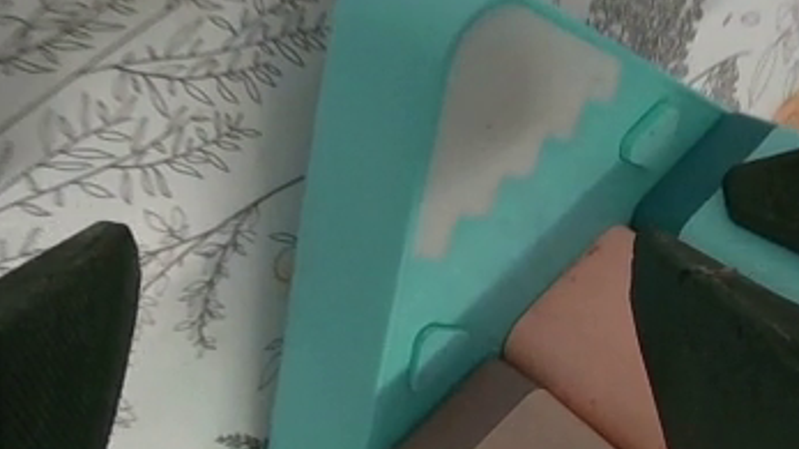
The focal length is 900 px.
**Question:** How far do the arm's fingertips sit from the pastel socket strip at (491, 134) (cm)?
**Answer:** 3.0

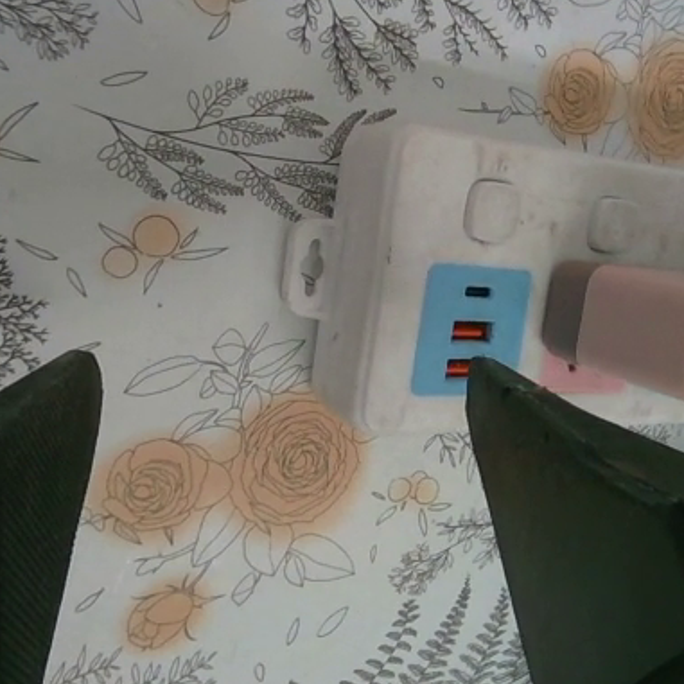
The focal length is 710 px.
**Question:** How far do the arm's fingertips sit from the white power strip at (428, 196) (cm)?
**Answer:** 5.6

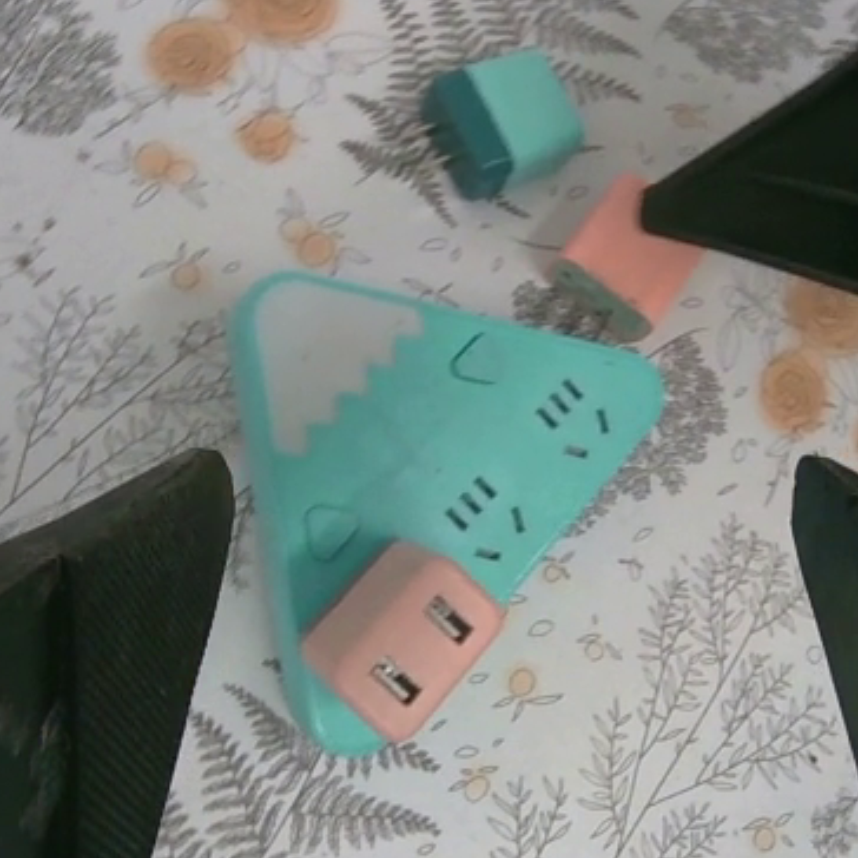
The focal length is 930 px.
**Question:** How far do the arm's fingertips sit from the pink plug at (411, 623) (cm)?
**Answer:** 7.9

